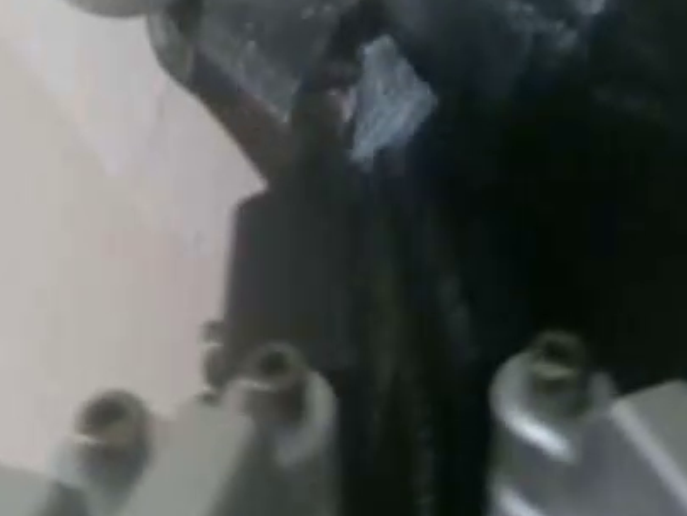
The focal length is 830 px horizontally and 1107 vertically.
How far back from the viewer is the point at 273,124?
0.120 meters

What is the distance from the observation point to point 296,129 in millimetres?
118

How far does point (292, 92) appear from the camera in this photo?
11.6 centimetres

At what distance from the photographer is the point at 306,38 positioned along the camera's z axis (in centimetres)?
11.5

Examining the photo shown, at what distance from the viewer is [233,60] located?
0.119 m
